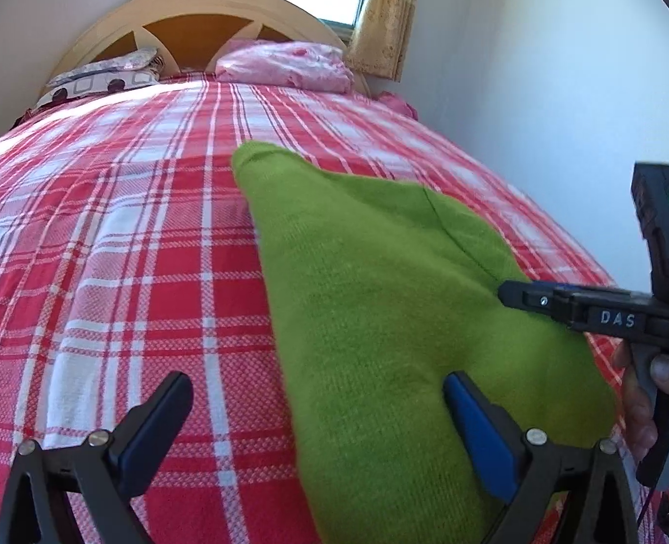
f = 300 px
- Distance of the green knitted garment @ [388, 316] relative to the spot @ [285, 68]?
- 1193 mm
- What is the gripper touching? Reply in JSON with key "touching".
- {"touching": "green cloth"}
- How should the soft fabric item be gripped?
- Gently, without snagging the fabric
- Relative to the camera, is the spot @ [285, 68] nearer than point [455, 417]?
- no
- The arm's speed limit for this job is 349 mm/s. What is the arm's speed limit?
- The arm's speed limit is 349 mm/s.
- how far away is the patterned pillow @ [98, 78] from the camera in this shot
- 743 mm
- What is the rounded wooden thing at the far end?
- A bed headboard
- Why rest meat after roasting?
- Resting lets the juices redistribute so the meat stays moist when cut.
